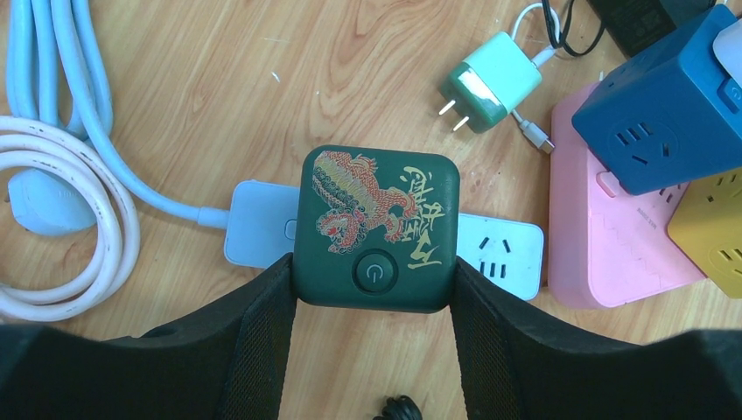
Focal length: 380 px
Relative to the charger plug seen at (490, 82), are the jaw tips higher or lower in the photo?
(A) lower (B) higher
A
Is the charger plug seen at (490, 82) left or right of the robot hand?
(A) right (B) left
A
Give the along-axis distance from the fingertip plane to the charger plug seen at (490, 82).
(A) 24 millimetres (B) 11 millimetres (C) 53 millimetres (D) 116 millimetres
D
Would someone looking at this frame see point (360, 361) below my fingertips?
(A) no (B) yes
B
